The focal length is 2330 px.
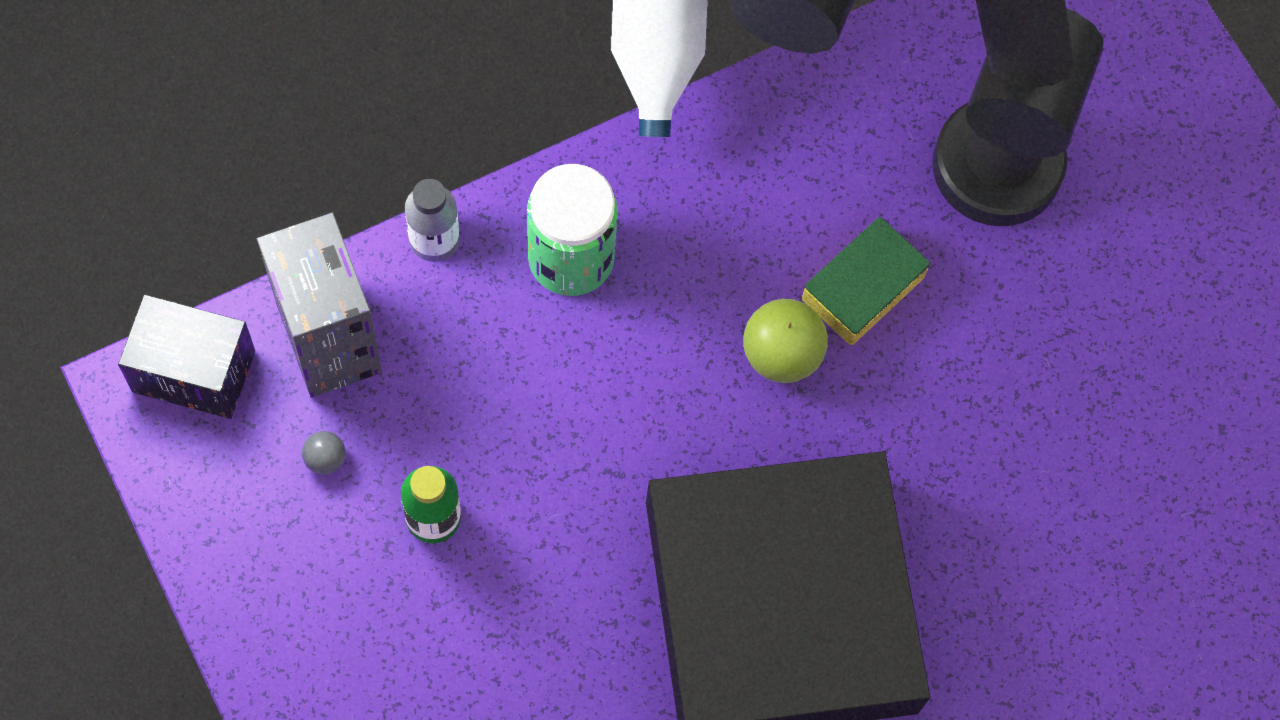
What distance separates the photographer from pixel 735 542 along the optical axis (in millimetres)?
2049

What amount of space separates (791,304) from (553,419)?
24.5cm

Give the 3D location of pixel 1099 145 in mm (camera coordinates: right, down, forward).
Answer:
(450, -210, 2277)

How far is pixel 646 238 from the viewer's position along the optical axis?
222.5cm

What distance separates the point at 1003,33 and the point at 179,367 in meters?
0.781

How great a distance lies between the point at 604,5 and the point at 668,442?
122.0 centimetres

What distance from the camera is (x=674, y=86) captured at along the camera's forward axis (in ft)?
7.092

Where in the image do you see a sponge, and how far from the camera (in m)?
(865, 280), 2.179 m

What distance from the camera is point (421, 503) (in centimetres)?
203.2

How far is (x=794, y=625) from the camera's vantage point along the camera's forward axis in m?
2.025

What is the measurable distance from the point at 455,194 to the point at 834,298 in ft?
1.239

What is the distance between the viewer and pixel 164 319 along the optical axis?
2.095 metres

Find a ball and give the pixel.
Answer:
(323, 452)

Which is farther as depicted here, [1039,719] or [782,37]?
[1039,719]

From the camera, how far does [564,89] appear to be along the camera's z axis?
10.453 feet

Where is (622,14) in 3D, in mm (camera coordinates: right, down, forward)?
(-16, -319, 2147)

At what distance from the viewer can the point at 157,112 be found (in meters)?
3.151

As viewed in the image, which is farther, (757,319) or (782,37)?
(757,319)

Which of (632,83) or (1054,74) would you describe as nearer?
(1054,74)
